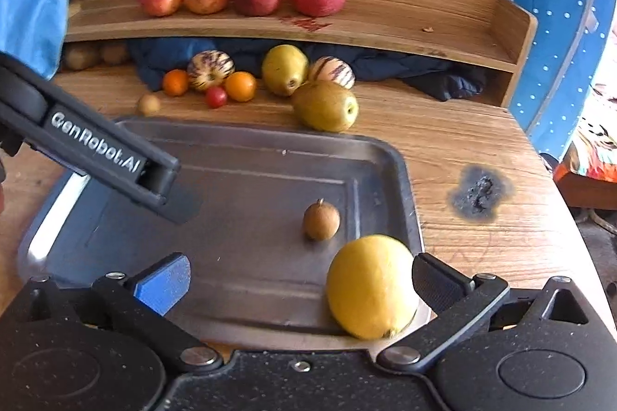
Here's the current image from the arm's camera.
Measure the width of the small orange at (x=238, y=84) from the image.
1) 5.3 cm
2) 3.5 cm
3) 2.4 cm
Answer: 2) 3.5 cm
